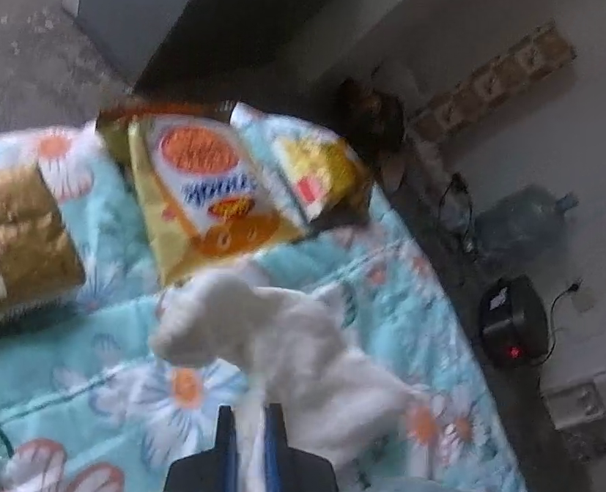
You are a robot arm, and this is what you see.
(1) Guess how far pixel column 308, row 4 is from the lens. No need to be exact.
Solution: 1163 mm.
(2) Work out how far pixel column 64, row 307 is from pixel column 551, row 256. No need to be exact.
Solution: 1980 mm.
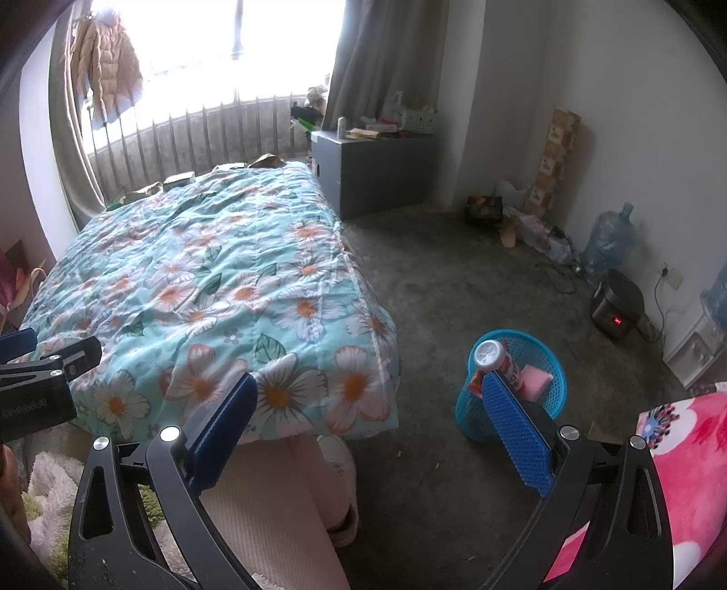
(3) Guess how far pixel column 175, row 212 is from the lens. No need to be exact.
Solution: 383 mm.
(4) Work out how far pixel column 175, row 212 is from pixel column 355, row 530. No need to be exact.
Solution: 678 mm.
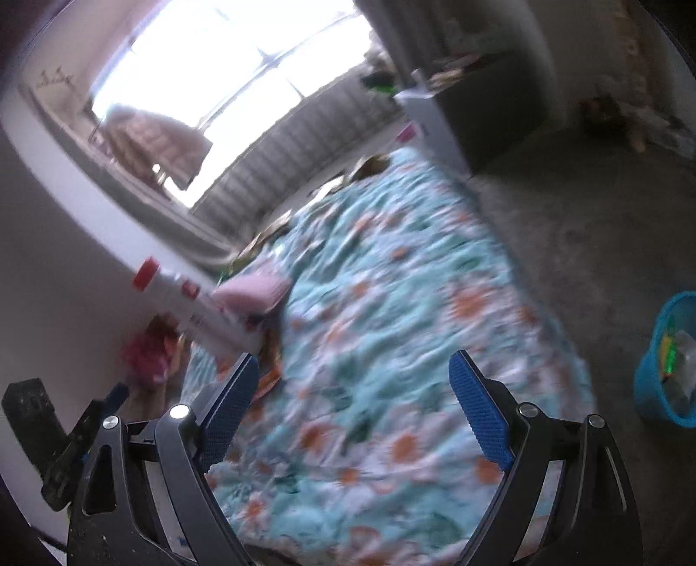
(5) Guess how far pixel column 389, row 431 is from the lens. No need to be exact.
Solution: 187 mm.
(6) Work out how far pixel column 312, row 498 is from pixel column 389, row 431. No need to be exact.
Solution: 97 mm.
